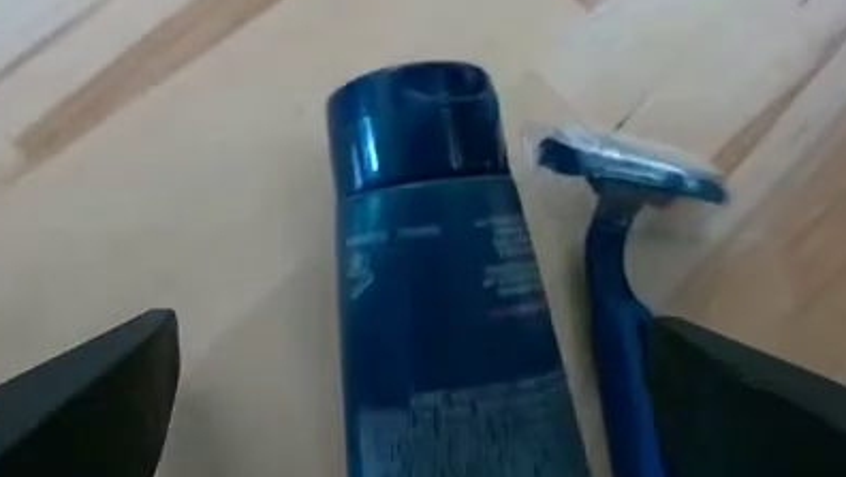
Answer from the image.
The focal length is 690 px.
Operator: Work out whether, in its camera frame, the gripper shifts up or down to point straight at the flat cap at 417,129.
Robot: Up.
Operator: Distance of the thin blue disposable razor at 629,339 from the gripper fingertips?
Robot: 3.9 cm.
